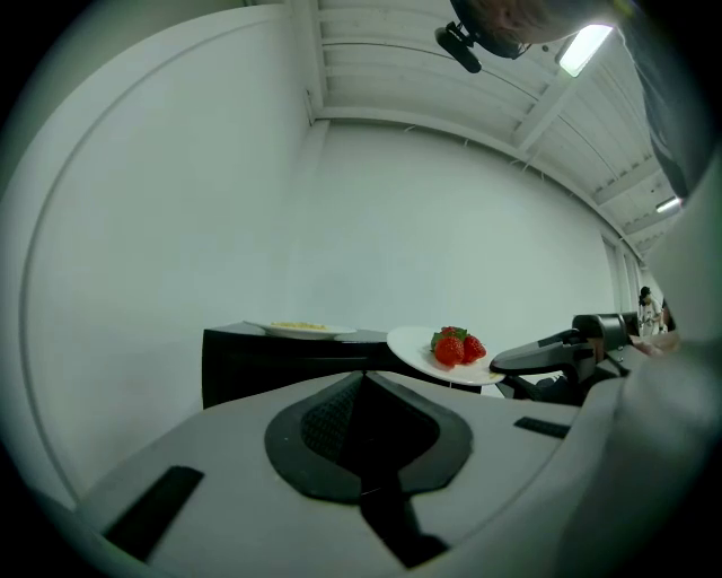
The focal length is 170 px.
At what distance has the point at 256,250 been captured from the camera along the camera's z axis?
0.747m

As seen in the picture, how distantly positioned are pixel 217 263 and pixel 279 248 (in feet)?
1.394

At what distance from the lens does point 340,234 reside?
100.6 cm

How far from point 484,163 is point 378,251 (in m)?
1.401

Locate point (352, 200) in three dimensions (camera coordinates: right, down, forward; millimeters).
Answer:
(-72, -576, 1046)

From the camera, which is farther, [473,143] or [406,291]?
[473,143]

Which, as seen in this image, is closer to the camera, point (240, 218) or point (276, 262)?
point (240, 218)

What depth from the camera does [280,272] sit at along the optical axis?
2.927ft

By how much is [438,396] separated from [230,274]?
77.7 centimetres

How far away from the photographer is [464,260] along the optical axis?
1.019 metres

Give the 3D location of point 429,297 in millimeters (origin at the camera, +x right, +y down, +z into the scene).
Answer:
(392, 58, 978)

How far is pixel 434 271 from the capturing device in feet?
3.281

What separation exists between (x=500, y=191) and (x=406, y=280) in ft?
4.052

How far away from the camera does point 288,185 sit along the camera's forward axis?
0.968 meters

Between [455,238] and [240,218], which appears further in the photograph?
[455,238]

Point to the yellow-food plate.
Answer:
(297, 329)

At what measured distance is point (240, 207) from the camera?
588mm

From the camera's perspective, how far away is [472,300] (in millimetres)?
986
